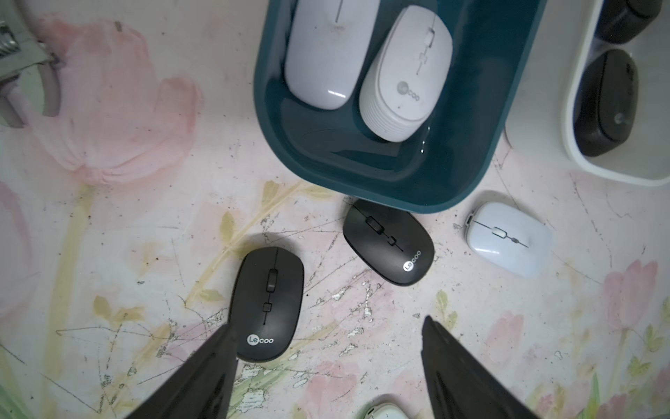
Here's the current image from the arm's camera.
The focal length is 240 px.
Is the teal bin located at <417, 175> more than 22 centimeters from the gripper's fingertips in a straight line?
No

Hey, is the white mouse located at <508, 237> more than 42 centimeters away from the gripper's fingertips if you measure in a straight line?
No

